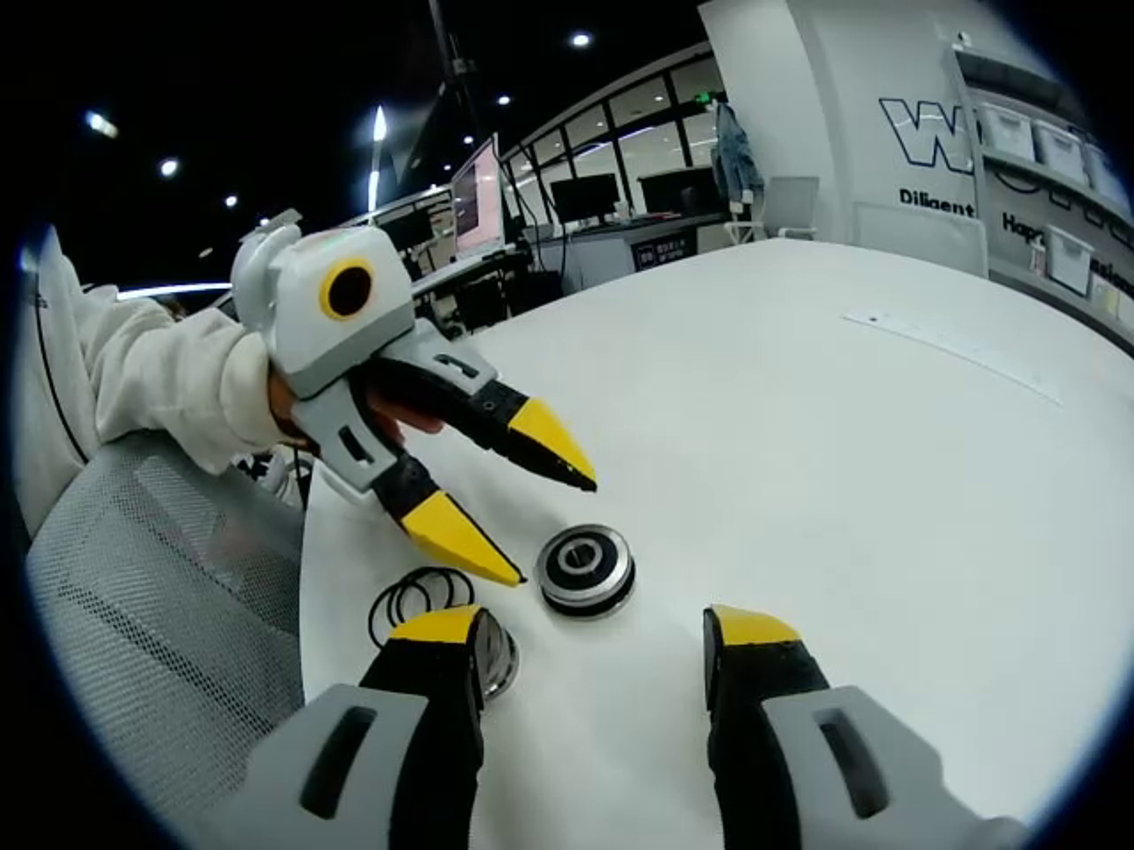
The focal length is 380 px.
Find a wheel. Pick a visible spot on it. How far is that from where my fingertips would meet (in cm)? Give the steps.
Where the fingertips would meet: pixel (595, 607), depth ~ 12.5 cm
Wheel: pixel (587, 569), depth ~ 14.5 cm
Forward = object depth - fingertip depth = 14.5 - 12.5 = 2.0 cm
Right of the fingertips ~ -0.3 cm
Down from the fingertips ~ -0.8 cm
Total distance = sqrt(forward**2 + right**2 + down**2) = sqrt(2.0**2 + (-0.3)**2 + (-0.8)**2) = 2.2 cm
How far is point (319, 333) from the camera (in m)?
0.126
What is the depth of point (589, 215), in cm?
238.1
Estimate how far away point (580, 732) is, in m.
0.105
